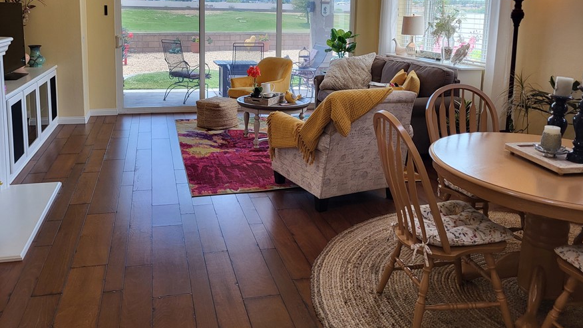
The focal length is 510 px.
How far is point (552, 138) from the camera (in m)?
2.47
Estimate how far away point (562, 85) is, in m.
2.71
